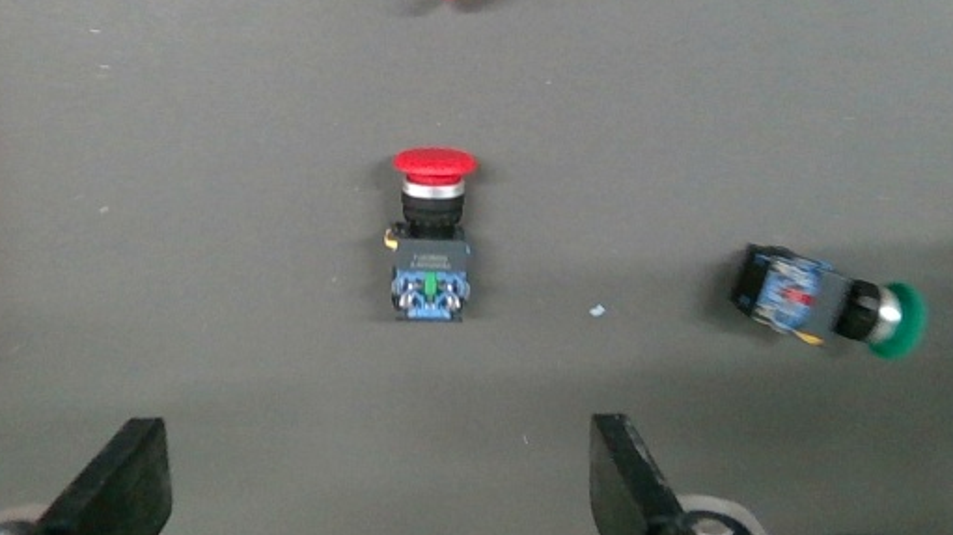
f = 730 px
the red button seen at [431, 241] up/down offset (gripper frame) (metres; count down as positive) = -0.024
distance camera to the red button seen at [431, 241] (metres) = 0.334
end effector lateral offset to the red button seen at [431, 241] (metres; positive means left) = -0.012
